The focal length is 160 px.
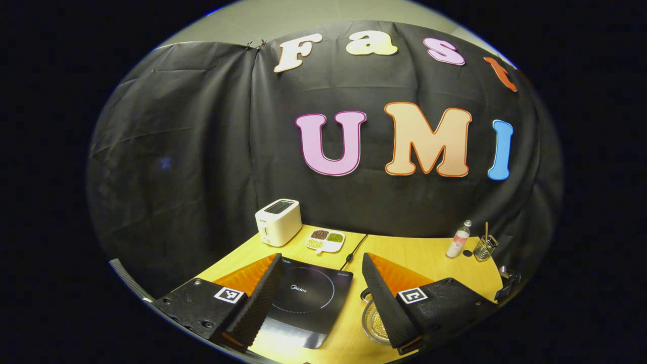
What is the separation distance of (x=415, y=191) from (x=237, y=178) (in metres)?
0.821

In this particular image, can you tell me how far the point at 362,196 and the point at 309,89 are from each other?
0.576 meters

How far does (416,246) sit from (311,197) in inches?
20.82

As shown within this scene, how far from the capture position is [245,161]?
2.515 ft

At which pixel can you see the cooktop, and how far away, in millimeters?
[303,298], 324 millimeters

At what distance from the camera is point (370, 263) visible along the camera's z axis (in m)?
0.127

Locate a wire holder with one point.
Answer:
(485,247)

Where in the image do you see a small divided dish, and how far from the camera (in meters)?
(325,240), 0.645 meters

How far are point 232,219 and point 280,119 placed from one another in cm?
61.9

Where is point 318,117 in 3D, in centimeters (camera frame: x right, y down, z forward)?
(-2.3, -32.2, 61.0)

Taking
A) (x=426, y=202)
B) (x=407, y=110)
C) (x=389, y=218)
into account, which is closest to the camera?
(x=407, y=110)

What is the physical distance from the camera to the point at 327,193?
27.37 inches

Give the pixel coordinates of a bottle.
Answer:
(459, 240)

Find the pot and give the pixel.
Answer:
(371,324)

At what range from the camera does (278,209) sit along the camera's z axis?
0.645 m

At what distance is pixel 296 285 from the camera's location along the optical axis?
0.372 m

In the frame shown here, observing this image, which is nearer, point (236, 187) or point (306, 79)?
point (306, 79)

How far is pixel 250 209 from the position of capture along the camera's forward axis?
2.668 ft

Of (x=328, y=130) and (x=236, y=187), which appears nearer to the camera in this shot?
(x=328, y=130)

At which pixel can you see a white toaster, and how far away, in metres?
(278,221), 0.583 metres

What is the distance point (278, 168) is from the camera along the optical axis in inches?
29.31

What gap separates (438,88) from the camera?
389 mm

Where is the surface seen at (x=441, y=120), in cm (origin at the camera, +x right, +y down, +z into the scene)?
(43.3, -27.6, 43.1)
